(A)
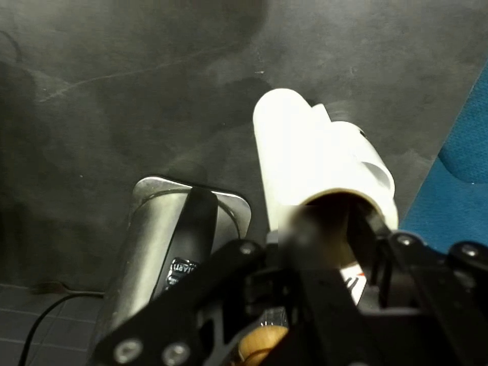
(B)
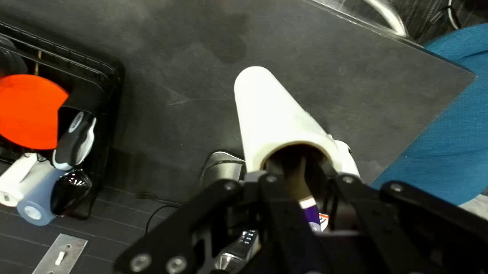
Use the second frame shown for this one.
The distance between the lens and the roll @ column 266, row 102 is 0.194 meters.
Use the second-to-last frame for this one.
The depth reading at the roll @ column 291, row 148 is 0.184 meters.
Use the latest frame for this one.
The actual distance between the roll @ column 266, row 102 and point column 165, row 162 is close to 0.542 meters.
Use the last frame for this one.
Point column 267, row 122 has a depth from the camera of 0.169 meters.
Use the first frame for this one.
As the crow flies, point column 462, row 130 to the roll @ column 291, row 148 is 0.992 meters.
